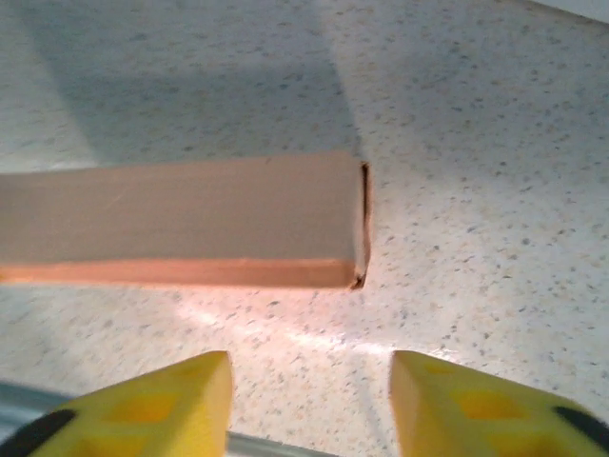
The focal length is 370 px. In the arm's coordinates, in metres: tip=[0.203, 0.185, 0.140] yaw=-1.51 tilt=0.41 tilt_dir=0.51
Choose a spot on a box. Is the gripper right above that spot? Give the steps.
Box: pixel (276, 221)
Going straight down, the gripper lands at: (351, 268)
Offset right in the image: about -0.012 m
Offset up in the image: about 0.037 m
Image right, in the arm's axes = (cos(yaw), sin(yaw)) = (cos(-1.51), sin(-1.51)) = (0.061, -0.998)
Image up, in the arm's axes = (-sin(yaw), cos(yaw)) = (0.998, 0.061)
Move = offset right * image right + offset up * image up = -0.012 * (0.061, -0.998) + 0.037 * (0.998, 0.061) = (0.036, 0.014) m
Target = tip + move = (0.203, 0.185) + (0.036, 0.014) = (0.239, 0.199) m
Length of the move = sqrt(0.036^2 + 0.014^2) = 0.039 m
Lined up (within 0.02 m)? 0.039 >= 0.02, so no
